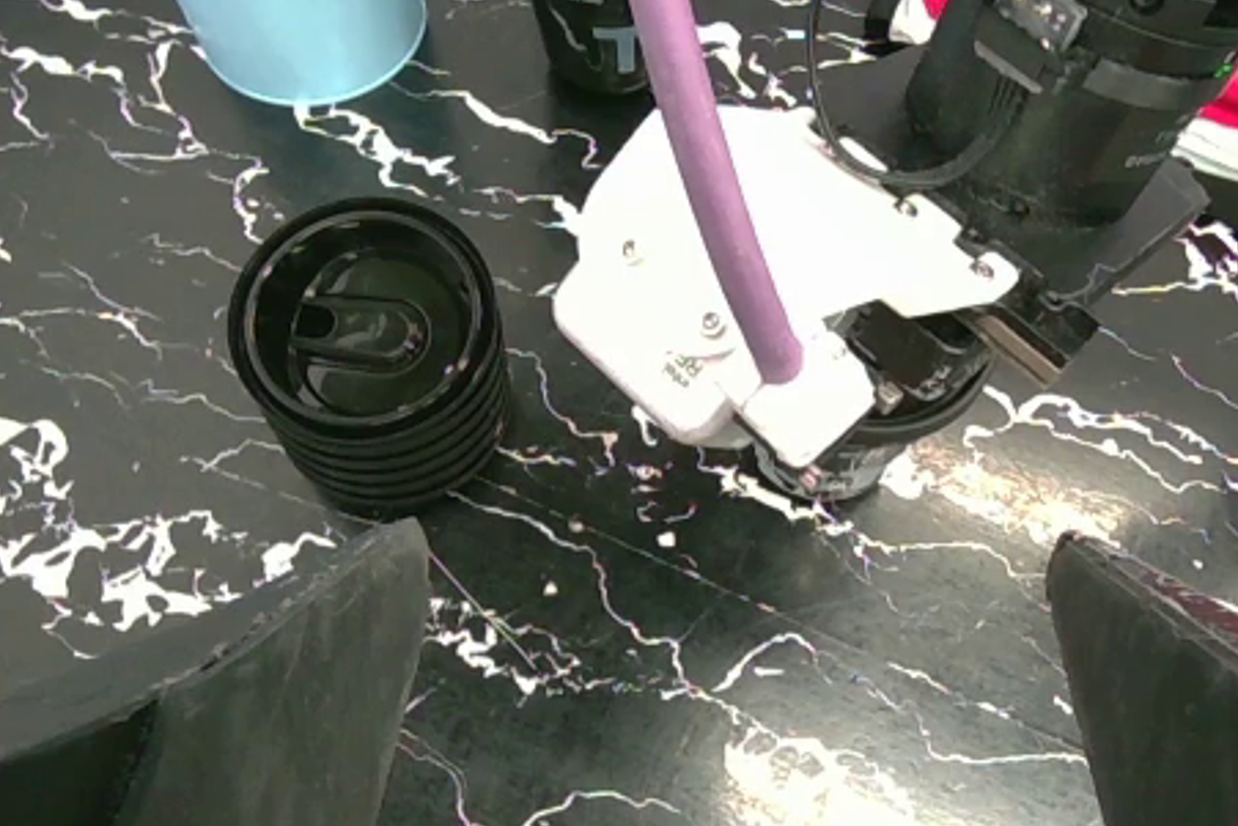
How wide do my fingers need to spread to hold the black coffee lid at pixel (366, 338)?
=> Just about 86 millimetres.
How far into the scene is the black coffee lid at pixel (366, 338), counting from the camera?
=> The depth is 377 millimetres.
